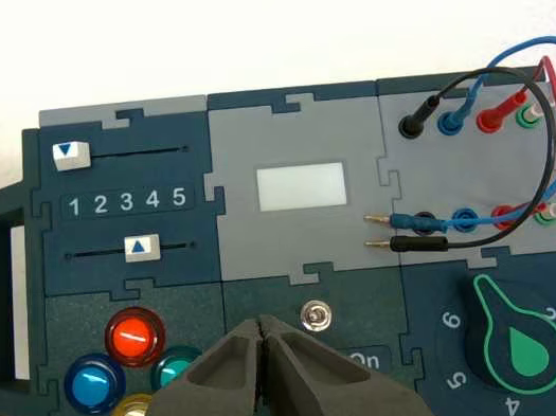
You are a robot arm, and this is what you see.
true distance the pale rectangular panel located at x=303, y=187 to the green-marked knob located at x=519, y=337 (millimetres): 139
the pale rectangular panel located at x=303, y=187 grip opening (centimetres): 2.5
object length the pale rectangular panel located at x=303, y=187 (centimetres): 5.0
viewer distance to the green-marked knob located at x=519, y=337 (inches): 9.2
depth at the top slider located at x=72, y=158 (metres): 0.251
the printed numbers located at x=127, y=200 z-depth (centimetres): 26.1
